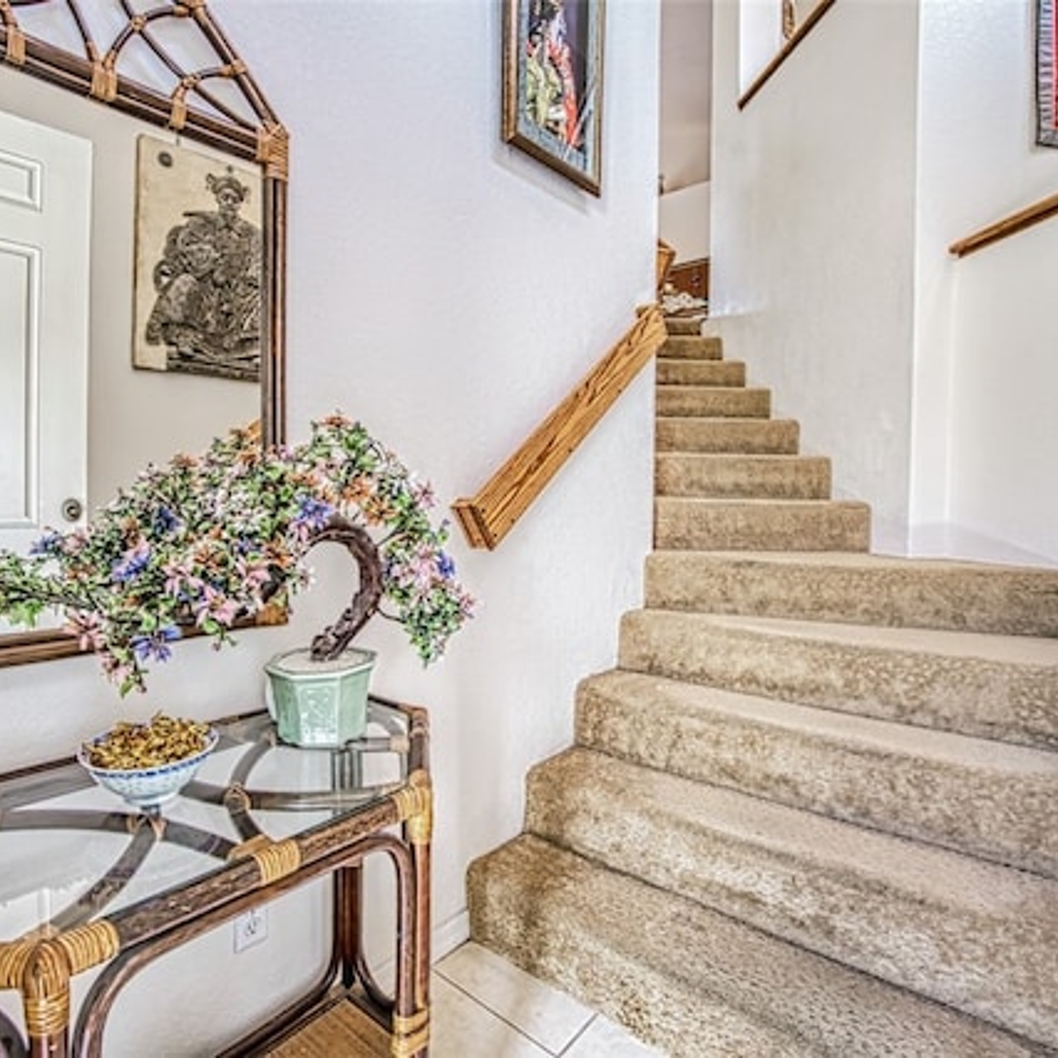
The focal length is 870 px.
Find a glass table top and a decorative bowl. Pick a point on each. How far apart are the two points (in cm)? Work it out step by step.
Glass table top: at (78, 840), depth ≈ 94.8 cm
Decorative bowl: at (147, 778), depth ≈ 99.0 cm
Difference in the image plane ≈ 8.3 cm
Depth difference = 99.0 − 94.8 = 4.2 cm
Straight-line distance = √(difference in the image plane² + depth difference²) = √(8.3² + 4.2²) = 9.3 cm
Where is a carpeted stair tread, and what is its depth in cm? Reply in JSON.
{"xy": [892, 776], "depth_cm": 161.7}
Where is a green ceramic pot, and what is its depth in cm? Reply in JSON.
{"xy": [321, 696], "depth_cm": 119.1}
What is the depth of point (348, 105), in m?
1.465
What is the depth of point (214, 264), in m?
1.276
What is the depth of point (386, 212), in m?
1.544
